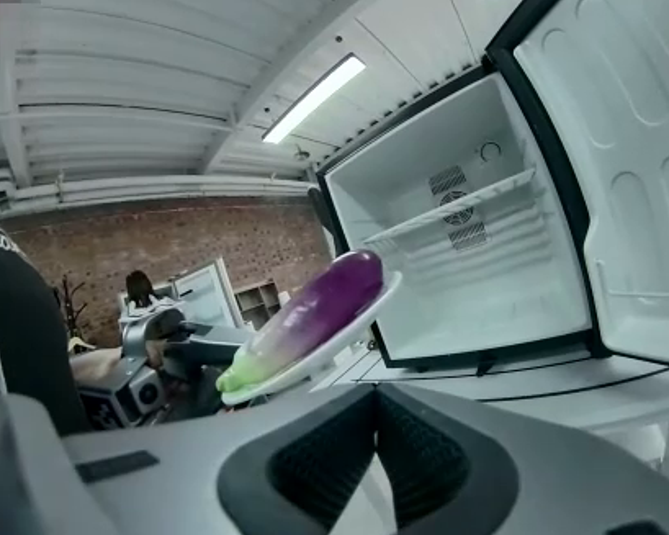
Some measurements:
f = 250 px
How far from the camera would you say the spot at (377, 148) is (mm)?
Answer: About 396mm
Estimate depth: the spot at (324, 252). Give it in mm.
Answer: About 3750mm
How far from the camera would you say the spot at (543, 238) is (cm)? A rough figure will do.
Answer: About 38cm
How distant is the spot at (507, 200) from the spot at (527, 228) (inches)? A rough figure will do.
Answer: About 3in
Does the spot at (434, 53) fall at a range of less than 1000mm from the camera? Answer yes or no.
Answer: No
